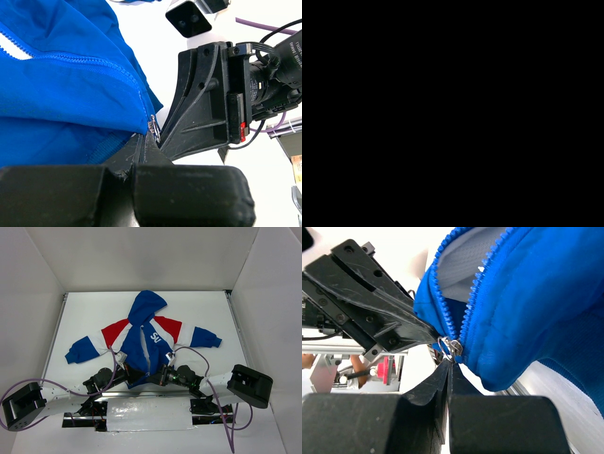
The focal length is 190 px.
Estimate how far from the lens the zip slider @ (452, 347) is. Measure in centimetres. Around 12.2 centimetres
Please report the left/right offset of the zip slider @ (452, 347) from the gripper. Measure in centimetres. Right: 0.3 centimetres
